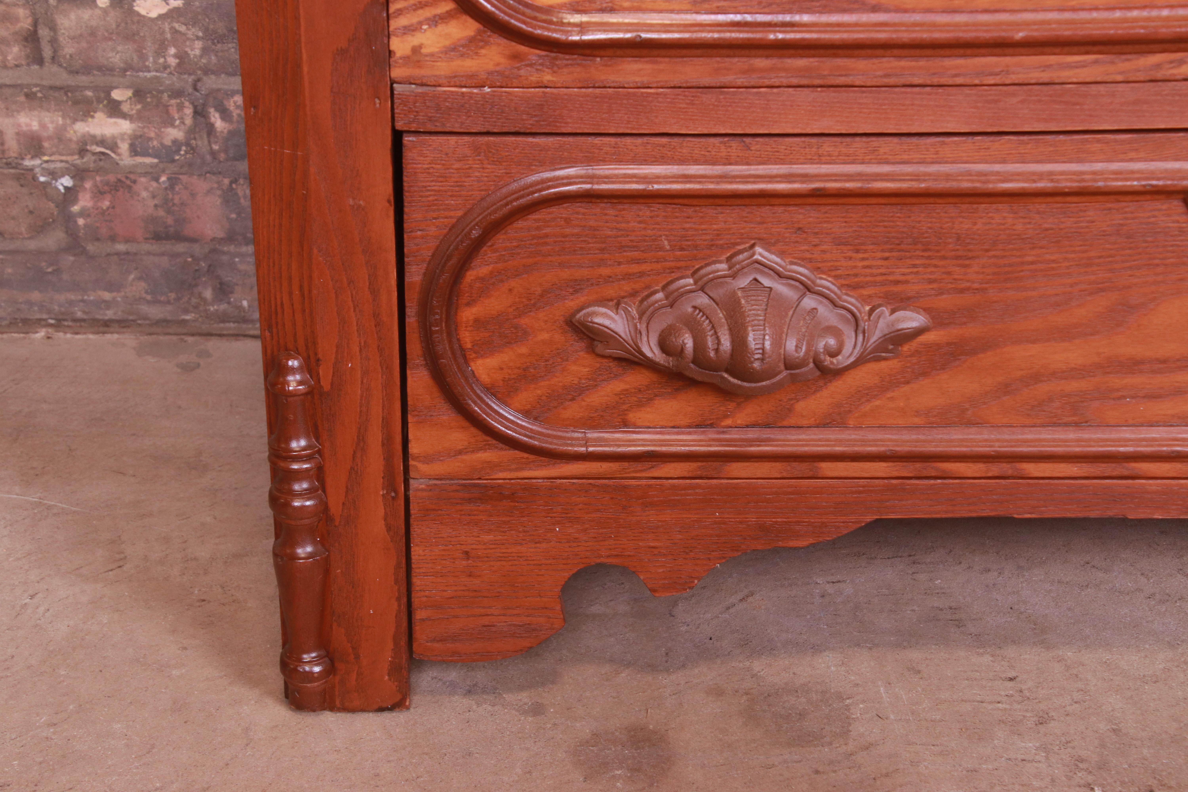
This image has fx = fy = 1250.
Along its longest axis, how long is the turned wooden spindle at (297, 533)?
19.8 cm

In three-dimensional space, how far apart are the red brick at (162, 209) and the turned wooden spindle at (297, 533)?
75.2 cm

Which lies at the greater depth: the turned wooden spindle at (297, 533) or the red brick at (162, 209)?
The red brick

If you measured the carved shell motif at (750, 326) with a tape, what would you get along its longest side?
19.2 cm

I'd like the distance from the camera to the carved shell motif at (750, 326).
66.8 cm

